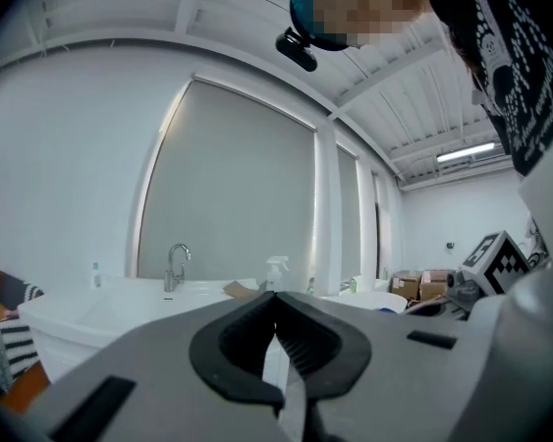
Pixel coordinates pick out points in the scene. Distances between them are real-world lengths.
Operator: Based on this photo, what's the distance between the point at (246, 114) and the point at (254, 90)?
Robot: 33cm
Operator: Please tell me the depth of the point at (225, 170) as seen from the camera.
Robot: 109cm
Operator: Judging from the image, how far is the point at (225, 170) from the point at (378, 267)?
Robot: 298cm
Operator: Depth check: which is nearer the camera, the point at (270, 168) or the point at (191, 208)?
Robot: the point at (191, 208)
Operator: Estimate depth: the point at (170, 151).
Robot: 88cm
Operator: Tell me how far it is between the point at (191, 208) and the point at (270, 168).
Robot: 77cm
